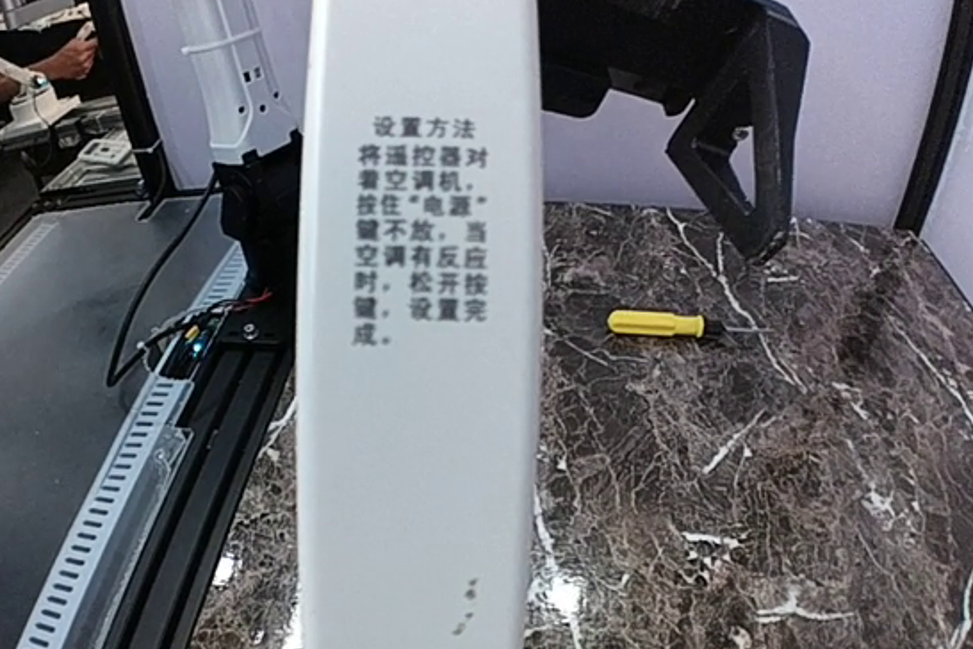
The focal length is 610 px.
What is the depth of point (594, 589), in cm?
33.7
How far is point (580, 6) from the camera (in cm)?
16.0
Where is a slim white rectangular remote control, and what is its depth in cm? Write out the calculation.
Pixel: (419, 241)
Opposite edges: (298, 373), (537, 373)
Span in pixels = 537 - 298 = 239 px
True span: about 2.7 cm
Depth = focal length * true span / span in pixels = 610 * 2.7 / 239 = 6.9 cm
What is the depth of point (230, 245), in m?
0.652
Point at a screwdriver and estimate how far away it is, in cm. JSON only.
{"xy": [626, 321], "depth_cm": 48.5}
